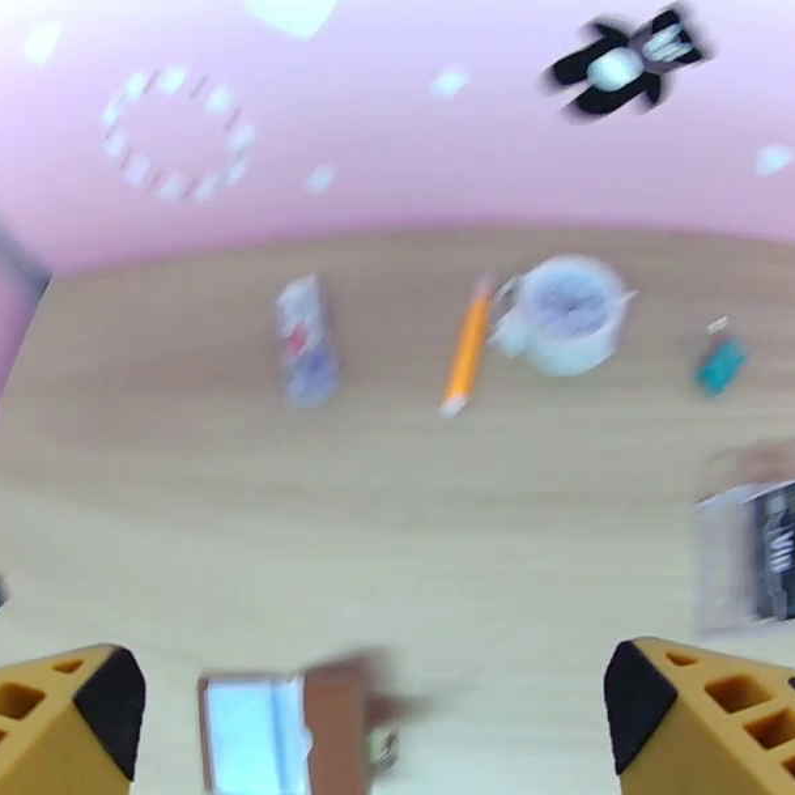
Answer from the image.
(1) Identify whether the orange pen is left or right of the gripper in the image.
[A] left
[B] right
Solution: [B]
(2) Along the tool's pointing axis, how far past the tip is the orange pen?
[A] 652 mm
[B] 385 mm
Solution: [B]
